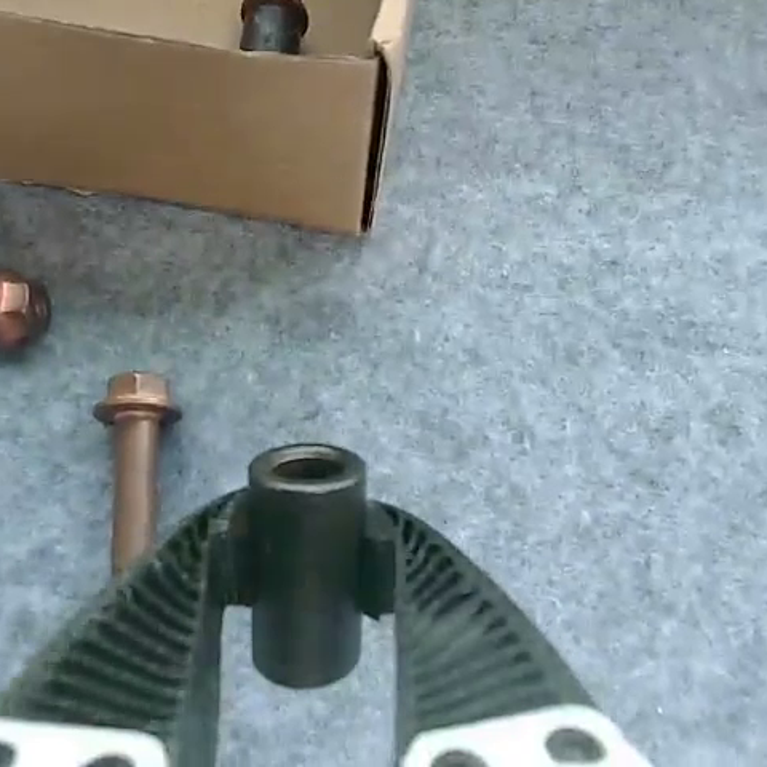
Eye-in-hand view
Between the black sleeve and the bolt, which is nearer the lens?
black sleeve
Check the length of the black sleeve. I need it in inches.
1.5
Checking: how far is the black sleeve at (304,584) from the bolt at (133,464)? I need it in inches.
2.8
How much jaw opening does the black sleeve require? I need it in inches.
0.8
